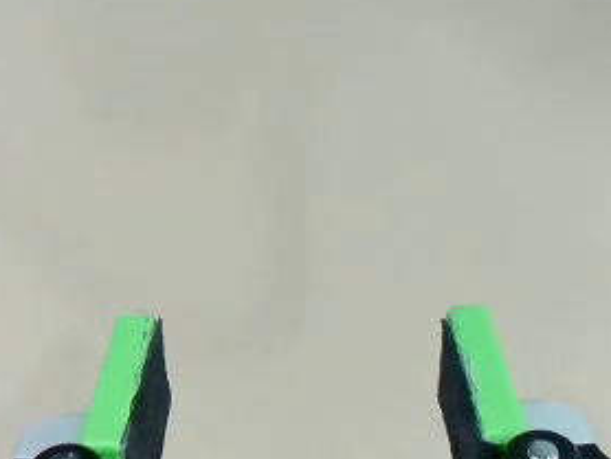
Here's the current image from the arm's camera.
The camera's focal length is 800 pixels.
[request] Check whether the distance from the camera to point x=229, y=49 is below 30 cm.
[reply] no
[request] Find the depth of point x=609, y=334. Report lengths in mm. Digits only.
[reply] 405
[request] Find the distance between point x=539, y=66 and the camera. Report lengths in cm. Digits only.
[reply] 44.1
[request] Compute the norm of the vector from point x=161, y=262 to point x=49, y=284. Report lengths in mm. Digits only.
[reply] 59
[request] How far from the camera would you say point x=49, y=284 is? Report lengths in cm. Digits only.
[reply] 39.0
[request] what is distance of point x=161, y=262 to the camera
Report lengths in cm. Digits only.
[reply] 39.7
